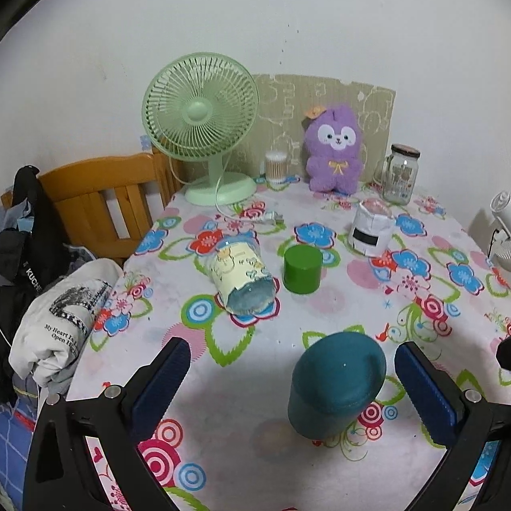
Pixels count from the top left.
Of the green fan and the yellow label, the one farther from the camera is the green fan.
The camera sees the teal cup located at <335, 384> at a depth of 5.1 inches.
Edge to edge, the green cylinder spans 1.9 inches.
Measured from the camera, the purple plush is 20.3 inches away.
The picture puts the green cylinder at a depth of 11.8 inches.
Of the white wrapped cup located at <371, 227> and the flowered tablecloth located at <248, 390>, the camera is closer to the flowered tablecloth.
